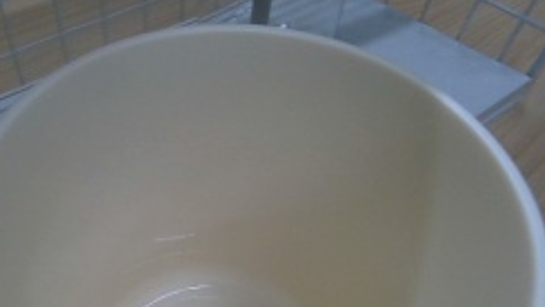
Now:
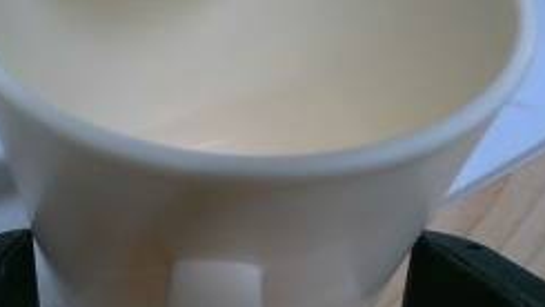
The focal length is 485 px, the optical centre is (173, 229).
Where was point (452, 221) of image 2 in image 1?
hidden
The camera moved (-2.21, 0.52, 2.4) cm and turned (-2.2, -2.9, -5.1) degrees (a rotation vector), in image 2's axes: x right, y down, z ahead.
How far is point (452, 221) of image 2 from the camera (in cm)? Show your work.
Match in image 1: hidden, so can't triangulate
Estimated depth ≈ 17.9 cm
